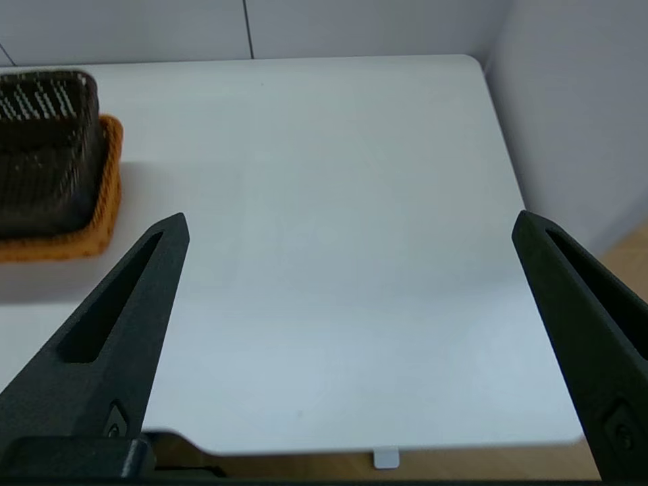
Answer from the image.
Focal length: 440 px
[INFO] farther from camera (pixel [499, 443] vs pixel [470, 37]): pixel [470, 37]
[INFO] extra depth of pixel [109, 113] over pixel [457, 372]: 20.7 centimetres
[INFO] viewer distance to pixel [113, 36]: 70.5 centimetres
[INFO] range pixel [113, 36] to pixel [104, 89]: 8.7 centimetres
